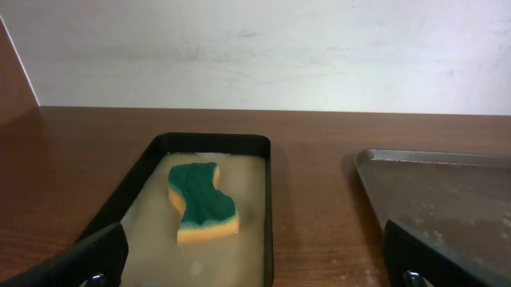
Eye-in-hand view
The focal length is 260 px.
### Tell me the along-axis distance from the gripper's tips to the sponge @ (206, 207).
about 16.0 cm

### The small tray @ (441, 191): how far in front of the fingers, along the direction the hand points?
about 23.1 cm

### Align with the small tray @ (441, 191): left or right?
right

